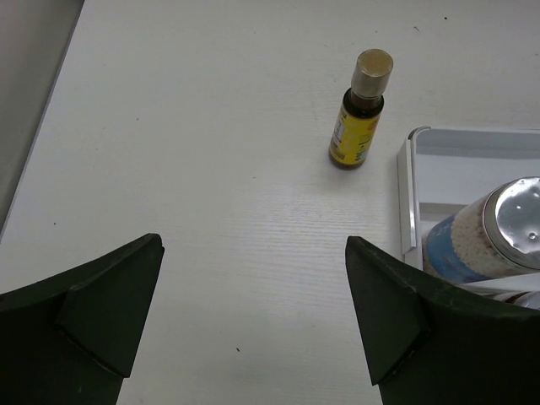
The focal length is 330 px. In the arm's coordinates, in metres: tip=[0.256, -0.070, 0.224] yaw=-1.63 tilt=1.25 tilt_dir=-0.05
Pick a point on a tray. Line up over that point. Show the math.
Tray: at (449, 166)
Spot straight below the gripper: (268, 294)
Error right in the image ≈ 0.204 m
Error up in the image ≈ 0.137 m
Image right, in the arm's axes = (cos(yaw), sin(yaw)) = (cos(-1.63), sin(-1.63)) = (-0.059, -0.998)
Image up, in the arm's axes = (-sin(yaw), cos(yaw)) = (0.998, -0.059)
Move = error right * image right + error up * image up = 0.204 * (-0.059, -0.998) + 0.137 * (0.998, -0.059) = (0.125, -0.212) m
Target = tip + move = (0.256, -0.070) + (0.125, -0.212) = (0.381, -0.282) m
Length of the move = sqrt(0.125^2 + (-0.212)^2) = 0.246 m
Lined up to begin with (within 0.02 m)? 0.246 >= 0.02, so no
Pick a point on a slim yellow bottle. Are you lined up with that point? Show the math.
Slim yellow bottle: at (363, 105)
Spot straight below the gripper: (268, 294)
Error right in the image ≈ 0.086 m
Error up in the image ≈ 0.145 m
Image right, in the arm's axes = (cos(yaw), sin(yaw)) = (cos(-1.63), sin(-1.63)) = (-0.059, -0.998)
Image up, in the arm's axes = (-sin(yaw), cos(yaw)) = (0.998, -0.059)
Move = error right * image right + error up * image up = 0.086 * (-0.059, -0.998) + 0.145 * (0.998, -0.059) = (0.140, -0.094) m
Target = tip + move = (0.256, -0.070) + (0.140, -0.094) = (0.396, -0.164) m
Length of the move = sqrt(0.140^2 + (-0.094)^2) = 0.169 m
Lined up (within 0.02 m)? 0.169 >= 0.02, so no
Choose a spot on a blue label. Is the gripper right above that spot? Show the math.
Blue label: at (447, 263)
Spot straight below the gripper: (268, 294)
Error right in the image ≈ 0.151 m
Error up in the image ≈ 0.016 m
Image right, in the arm's axes = (cos(yaw), sin(yaw)) = (cos(-1.63), sin(-1.63)) = (-0.059, -0.998)
Image up, in the arm's axes = (-sin(yaw), cos(yaw)) = (0.998, -0.059)
Move = error right * image right + error up * image up = 0.151 * (-0.059, -0.998) + 0.016 * (0.998, -0.059) = (0.007, -0.152) m
Target = tip + move = (0.256, -0.070) + (0.007, -0.152) = (0.263, -0.222) m
Length of the move = sqrt(0.007^2 + (-0.152)^2) = 0.152 m
Lined up (within 0.02 m)? 0.152 >= 0.02, so no
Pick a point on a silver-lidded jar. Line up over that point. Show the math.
Silver-lidded jar: at (490, 240)
Spot straight below the gripper: (268, 294)
Error right in the image ≈ 0.146 m
Error up in the image ≈ 0.017 m
Image right, in the arm's axes = (cos(yaw), sin(yaw)) = (cos(-1.63), sin(-1.63)) = (-0.059, -0.998)
Image up, in the arm's axes = (-sin(yaw), cos(yaw)) = (0.998, -0.059)
Move = error right * image right + error up * image up = 0.146 * (-0.059, -0.998) + 0.017 * (0.998, -0.059) = (0.008, -0.147) m
Target = tip + move = (0.256, -0.070) + (0.008, -0.147) = (0.264, -0.217) m
Length of the move = sqrt(0.008^2 + (-0.147)^2) = 0.147 m
Lined up to begin with (within 0.02 m)? 0.147 >= 0.02, so no
